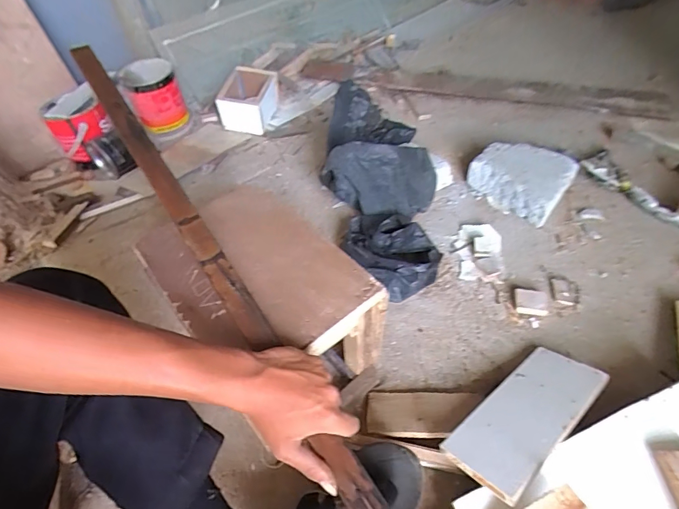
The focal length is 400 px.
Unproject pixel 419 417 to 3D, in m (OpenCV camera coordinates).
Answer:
(0.118, 0.241, 0.594)

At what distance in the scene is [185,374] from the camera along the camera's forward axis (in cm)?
34.5

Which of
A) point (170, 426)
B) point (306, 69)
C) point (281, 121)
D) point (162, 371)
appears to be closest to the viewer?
point (162, 371)

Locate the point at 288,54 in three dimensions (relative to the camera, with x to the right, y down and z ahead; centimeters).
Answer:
(-17.2, -67.5, 135.6)

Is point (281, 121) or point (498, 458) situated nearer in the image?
point (498, 458)

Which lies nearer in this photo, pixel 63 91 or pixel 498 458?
pixel 498 458

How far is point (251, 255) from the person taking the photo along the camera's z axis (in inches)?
22.67

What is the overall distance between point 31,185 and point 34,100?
0.701 ft

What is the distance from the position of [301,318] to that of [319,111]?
869mm

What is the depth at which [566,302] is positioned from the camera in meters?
0.73

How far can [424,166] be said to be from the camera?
82.8cm

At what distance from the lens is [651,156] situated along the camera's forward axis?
3.227 feet

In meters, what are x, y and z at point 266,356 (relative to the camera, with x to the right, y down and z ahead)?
(-0.074, 0.103, 0.406)

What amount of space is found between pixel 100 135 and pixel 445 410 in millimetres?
1008

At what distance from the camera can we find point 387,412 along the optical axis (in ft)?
1.99

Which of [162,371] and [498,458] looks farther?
[498,458]

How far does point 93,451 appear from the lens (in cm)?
43.0

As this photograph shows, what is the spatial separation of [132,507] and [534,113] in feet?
4.18

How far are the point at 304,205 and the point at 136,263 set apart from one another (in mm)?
391

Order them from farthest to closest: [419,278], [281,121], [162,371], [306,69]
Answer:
1. [306,69]
2. [281,121]
3. [419,278]
4. [162,371]

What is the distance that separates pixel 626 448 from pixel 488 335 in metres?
0.24

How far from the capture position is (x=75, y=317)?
0.30m

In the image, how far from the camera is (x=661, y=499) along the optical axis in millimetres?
481
